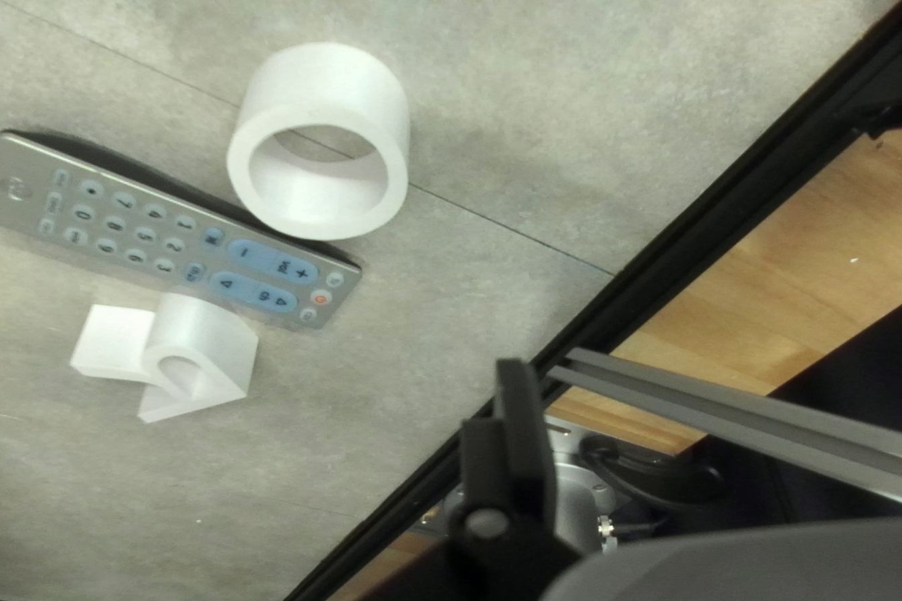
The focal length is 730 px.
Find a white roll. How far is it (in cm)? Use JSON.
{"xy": [323, 84], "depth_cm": 25.4}
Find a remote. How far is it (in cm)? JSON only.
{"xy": [71, 193], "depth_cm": 28.9}
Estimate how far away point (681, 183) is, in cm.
32.4
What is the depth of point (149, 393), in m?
0.39
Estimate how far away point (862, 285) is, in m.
0.38
